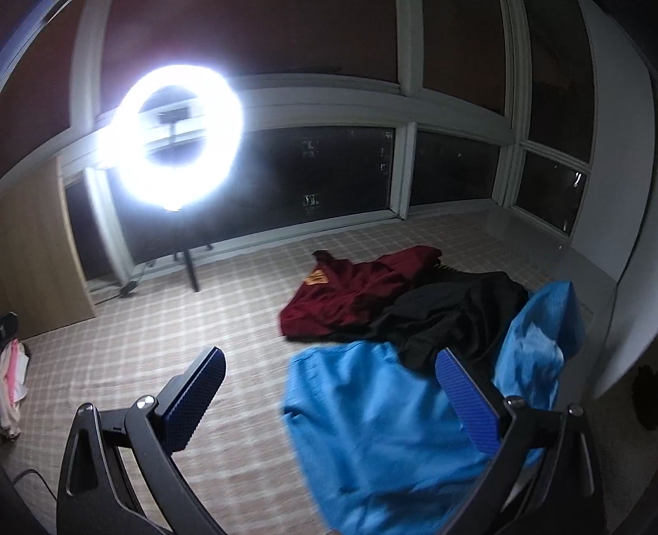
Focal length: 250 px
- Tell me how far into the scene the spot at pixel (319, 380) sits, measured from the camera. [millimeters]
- 321 millimeters
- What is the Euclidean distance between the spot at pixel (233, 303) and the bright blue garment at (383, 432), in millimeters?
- 366 millimeters
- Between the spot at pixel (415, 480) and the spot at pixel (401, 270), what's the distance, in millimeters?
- 313 millimeters
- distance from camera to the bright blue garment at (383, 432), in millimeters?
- 247 millimeters
